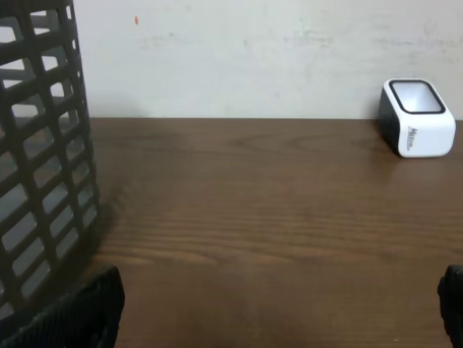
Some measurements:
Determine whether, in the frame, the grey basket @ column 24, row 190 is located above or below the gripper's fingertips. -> above
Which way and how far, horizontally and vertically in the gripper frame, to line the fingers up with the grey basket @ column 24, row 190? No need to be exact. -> left: 16 cm / down: 3 cm
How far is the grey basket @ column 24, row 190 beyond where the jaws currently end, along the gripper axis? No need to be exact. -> around 11 cm
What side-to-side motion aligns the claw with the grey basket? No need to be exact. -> left: 16 cm
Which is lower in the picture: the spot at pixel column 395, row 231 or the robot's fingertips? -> the robot's fingertips
